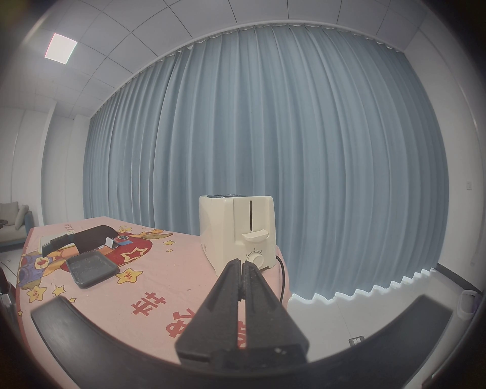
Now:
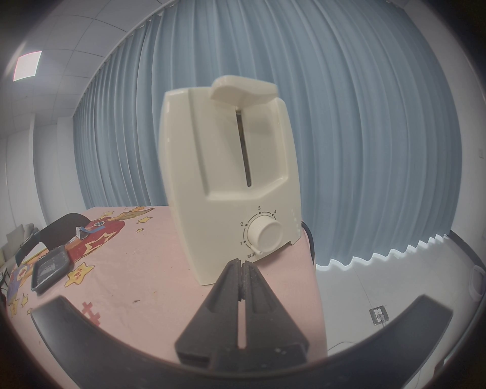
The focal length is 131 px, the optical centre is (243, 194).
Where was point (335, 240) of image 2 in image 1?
[319, 276]
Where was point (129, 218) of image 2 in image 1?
[154, 239]
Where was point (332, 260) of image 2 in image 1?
[316, 294]
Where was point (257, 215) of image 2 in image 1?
[253, 252]
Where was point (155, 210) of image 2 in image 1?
[174, 235]
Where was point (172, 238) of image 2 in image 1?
[199, 259]
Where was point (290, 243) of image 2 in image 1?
[268, 267]
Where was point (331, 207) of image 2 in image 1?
[315, 246]
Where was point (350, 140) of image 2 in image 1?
[336, 191]
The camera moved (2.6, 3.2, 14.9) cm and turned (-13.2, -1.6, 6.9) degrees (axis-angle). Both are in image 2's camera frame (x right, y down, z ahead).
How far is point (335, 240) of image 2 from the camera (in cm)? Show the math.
In image 1: (319, 276)
Lens distortion: too large to triangulate
Estimated depth ~ 79.7 cm
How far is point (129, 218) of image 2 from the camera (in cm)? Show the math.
In image 1: (154, 239)
Lens distortion: too large to triangulate
Estimated depth ~ 29.9 cm
